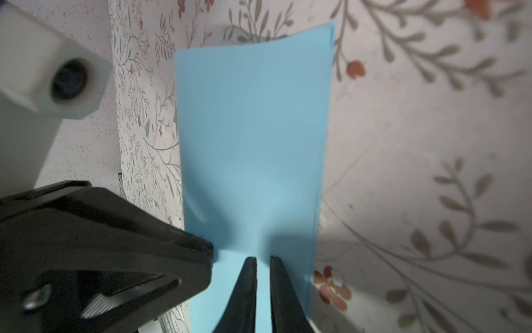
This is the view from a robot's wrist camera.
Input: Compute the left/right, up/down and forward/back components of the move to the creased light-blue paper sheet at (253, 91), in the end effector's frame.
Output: left 0.4cm, up 7.5cm, forward 3.3cm
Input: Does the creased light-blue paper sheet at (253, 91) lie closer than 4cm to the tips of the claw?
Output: no
